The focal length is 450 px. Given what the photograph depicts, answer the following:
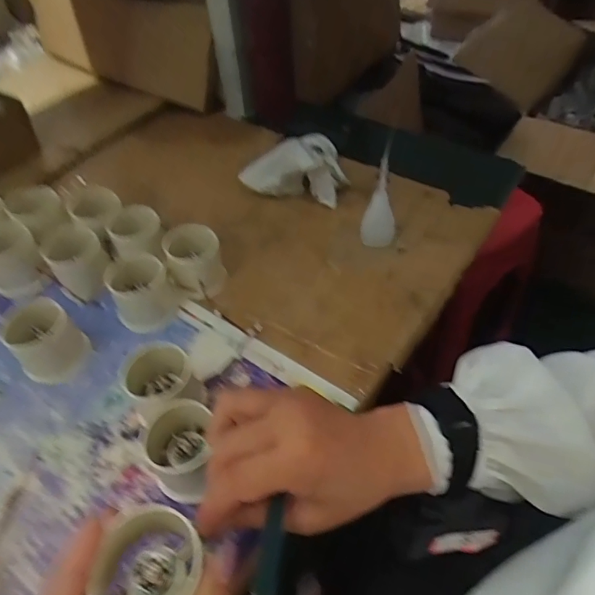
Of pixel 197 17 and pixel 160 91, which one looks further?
pixel 160 91

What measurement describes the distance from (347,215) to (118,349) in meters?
0.288

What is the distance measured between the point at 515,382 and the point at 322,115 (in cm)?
54.5

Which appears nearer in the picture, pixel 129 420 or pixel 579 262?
pixel 129 420

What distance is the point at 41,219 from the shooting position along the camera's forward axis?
1.550 feet

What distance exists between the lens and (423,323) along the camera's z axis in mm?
430

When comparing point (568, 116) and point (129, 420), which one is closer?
point (129, 420)

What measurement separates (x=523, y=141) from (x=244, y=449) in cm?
125.1

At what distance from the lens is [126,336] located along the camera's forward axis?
0.426 m

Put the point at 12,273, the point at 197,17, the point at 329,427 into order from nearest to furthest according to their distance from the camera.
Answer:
the point at 329,427
the point at 12,273
the point at 197,17

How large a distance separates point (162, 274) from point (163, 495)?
19.7 cm

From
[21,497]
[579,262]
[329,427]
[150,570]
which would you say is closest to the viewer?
[150,570]

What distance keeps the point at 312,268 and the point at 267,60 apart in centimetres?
37.9

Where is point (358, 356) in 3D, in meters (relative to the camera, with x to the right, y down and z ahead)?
(0.055, 0.053, 0.407)

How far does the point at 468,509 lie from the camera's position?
0.973 feet

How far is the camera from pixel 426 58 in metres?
1.189

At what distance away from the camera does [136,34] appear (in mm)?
668

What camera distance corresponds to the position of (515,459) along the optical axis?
0.293 m

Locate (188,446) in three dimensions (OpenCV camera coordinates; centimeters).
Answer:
(-7.7, 10.6, 32.2)

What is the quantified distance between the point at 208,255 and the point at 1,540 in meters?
0.271

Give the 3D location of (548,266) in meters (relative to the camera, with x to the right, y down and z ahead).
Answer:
(0.726, -0.088, 1.312)

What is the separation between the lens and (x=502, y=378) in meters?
0.317

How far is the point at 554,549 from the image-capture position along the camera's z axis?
0.293m
